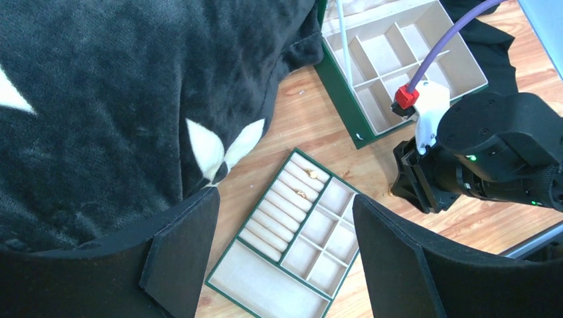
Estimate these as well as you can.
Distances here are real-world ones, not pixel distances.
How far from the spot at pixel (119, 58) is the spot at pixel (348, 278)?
about 37.8 centimetres

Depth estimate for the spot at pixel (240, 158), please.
about 34.9 centimetres

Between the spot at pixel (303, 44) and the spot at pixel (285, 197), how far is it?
about 21.6 centimetres

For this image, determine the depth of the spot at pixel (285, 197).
about 39.8 centimetres

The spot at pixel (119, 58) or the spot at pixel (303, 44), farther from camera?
the spot at pixel (303, 44)

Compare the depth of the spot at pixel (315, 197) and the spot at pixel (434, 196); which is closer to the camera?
the spot at pixel (434, 196)

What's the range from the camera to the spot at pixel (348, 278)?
about 40.7 centimetres

